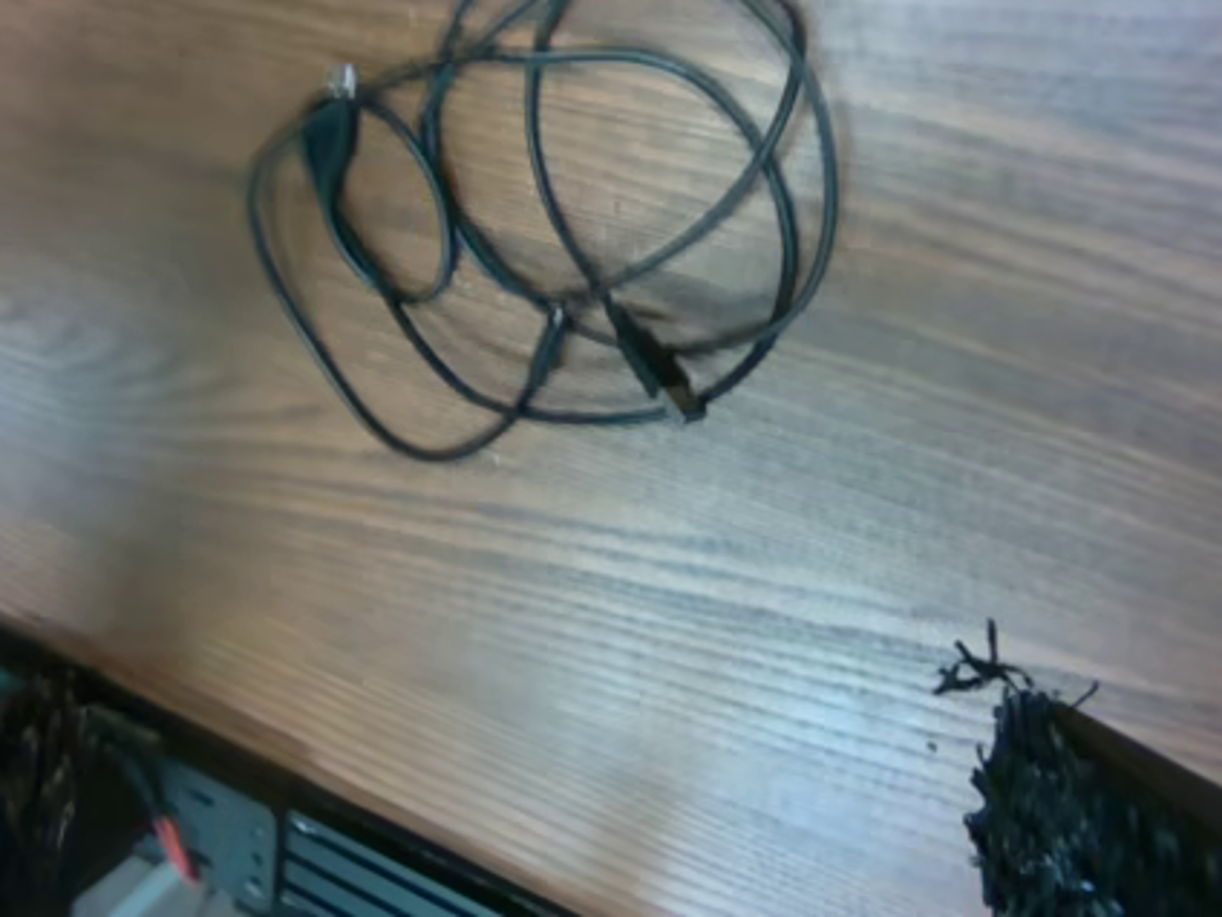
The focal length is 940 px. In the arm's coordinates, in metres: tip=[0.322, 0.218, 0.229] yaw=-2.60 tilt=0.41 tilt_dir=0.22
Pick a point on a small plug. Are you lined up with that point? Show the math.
Small plug: at (652, 364)
Where the gripper would land: (817, 302)
Error right in the image ≈ -0.047 m
Error up in the image ≈ -0.020 m
Image right, in the arm's axes = (cos(yaw), sin(yaw)) = (cos(-2.60), sin(-2.60)) = (-0.857, -0.516)
Image up, in the arm's axes = (-sin(yaw), cos(yaw)) = (0.516, -0.857)
Move = error right × image right + error up × image up = -0.047 × (-0.857, -0.516) + (-0.020) × (0.516, -0.857) = (0.030, 0.041) m
New position = tip + move = (0.322, 0.218) + (0.030, 0.041) = (0.352, 0.259) m
Distance to move = √(0.030² + 0.041²) = 0.051 m
Lined up (within 0.02 m)? 0.051 ≥ 0.02, so no
